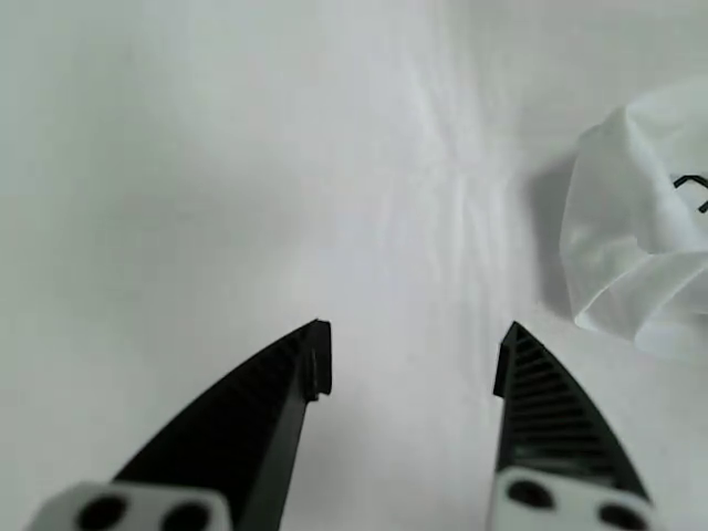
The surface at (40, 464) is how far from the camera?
289 mm.
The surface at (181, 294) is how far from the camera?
252 mm.
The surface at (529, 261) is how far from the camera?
217 mm.
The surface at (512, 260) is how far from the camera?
219 mm.
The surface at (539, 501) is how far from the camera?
71 mm.
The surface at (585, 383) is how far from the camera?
222 mm.
